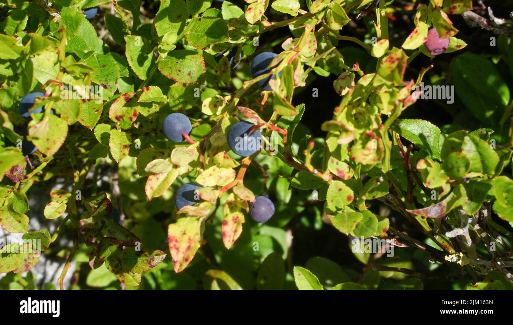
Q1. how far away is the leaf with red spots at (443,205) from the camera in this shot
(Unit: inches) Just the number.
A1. 4.6

